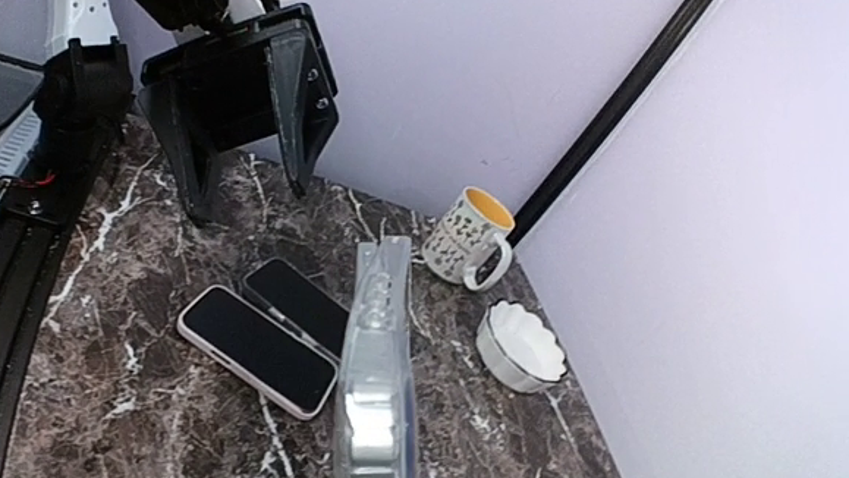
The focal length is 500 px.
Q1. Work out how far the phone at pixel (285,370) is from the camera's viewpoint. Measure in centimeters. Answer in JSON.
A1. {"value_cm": 44.4}

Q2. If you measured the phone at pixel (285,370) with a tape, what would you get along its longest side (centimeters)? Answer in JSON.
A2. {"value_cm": 15.2}

